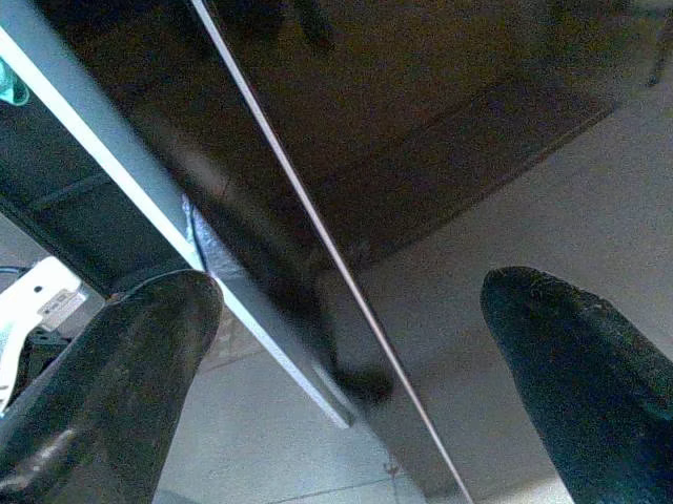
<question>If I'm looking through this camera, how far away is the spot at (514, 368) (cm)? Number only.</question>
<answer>9.0</answer>
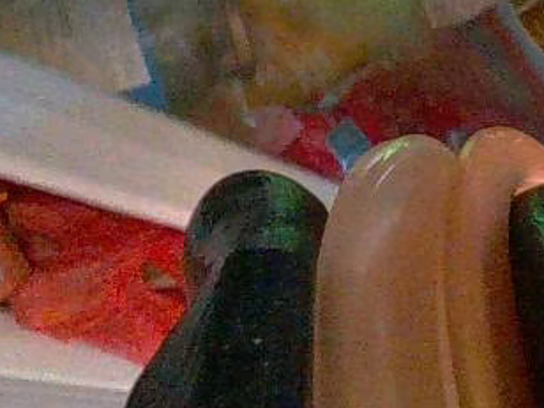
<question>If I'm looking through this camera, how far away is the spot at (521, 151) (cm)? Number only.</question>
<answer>9.8</answer>
